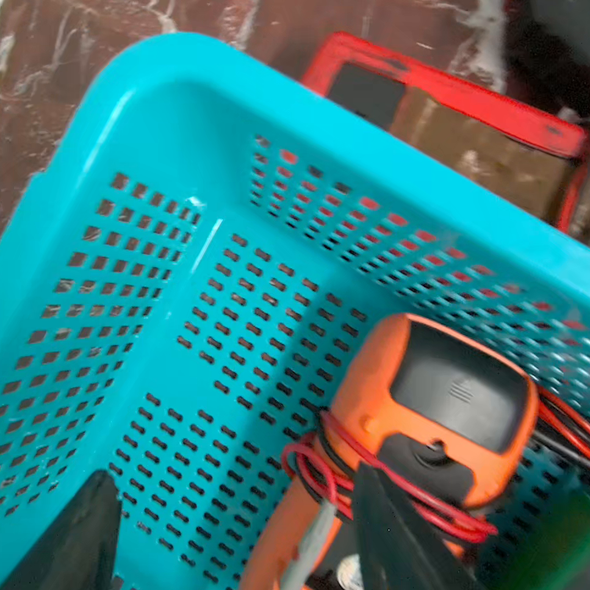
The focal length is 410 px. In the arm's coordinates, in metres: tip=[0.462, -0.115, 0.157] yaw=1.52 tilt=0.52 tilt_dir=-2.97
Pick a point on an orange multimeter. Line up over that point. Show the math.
Orange multimeter: pixel (433, 411)
Where the gripper would land: (265, 360)
Error right in the picture ≈ 0.073 m
Error up in the picture ≈ -0.010 m
Picture right, in the arm's axes = (cos(yaw), sin(yaw)) = (cos(1.52), sin(1.52)) = (0.051, 0.999)
Picture up, in the arm's axes = (-sin(yaw), cos(yaw)) = (-0.999, 0.051)
Move = error right × picture right + error up × picture up = 0.073 × (0.051, 0.999) + (-0.010) × (-0.999, 0.051) = (0.014, 0.072) m
New position = tip + move = (0.462, -0.115) + (0.014, 0.072) = (0.476, -0.043) m
Distance to move = √(0.014² + 0.072²) = 0.073 m
Lined up before the move (within 0.02 m)? 0.073 ≥ 0.02, so no
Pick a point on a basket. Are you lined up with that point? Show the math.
Basket: pixel (226, 226)
Where the gripper would land: (265, 360)
Error right in the picture ≈ -0.022 m
Error up in the picture ≈ 0.070 m
Picture right, in the arm's axes = (cos(yaw), sin(yaw)) = (cos(1.52), sin(1.52)) = (0.051, 0.999)
Picture up, in the arm's axes = (-sin(yaw), cos(yaw)) = (-0.999, 0.051)
Move = error right × picture right + error up × picture up = -0.022 × (0.051, 0.999) + 0.070 × (-0.999, 0.051) = (-0.071, -0.018) m
New position = tip + move = (0.462, -0.115) + (-0.071, -0.018) = (0.391, -0.133) m
Distance to move = √((-0.071)² + (-0.018)²) = 0.073 m
Lined up (within 0.02 m)? 0.073 ≥ 0.02, so no
